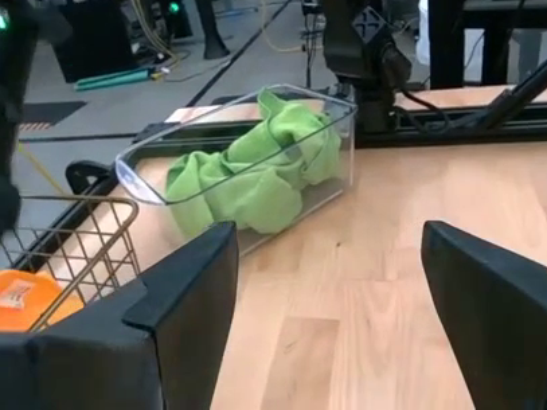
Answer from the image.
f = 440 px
**Tell me the along-axis distance from the gripper's tips to the green towel near (250, 188). Report lengths in centimeters. Tell me briefly.**
About 31.3 cm along the axis.

**Could you tell me how far to the left or right the green towel near (250, 188) is from the fingers in centimeters? Tell me briefly.**
Something like 5.2 cm to the left.

